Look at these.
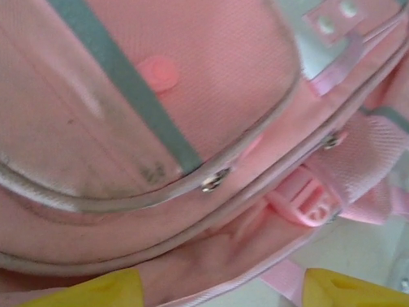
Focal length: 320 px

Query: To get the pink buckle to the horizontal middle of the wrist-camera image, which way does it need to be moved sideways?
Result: left
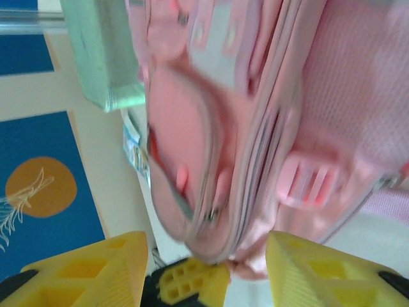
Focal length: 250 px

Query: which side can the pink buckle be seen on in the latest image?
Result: right
